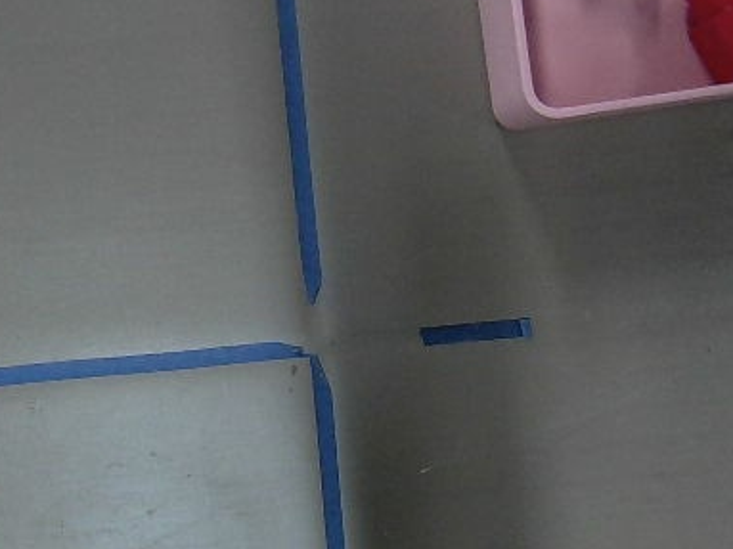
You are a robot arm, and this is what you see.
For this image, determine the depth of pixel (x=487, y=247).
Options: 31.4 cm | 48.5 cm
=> 48.5 cm
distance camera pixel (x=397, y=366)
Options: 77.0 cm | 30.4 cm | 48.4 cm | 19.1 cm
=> 48.4 cm
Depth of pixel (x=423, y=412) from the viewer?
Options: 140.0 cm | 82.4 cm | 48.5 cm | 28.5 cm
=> 48.5 cm
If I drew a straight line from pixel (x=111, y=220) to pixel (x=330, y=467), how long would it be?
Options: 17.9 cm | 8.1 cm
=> 17.9 cm
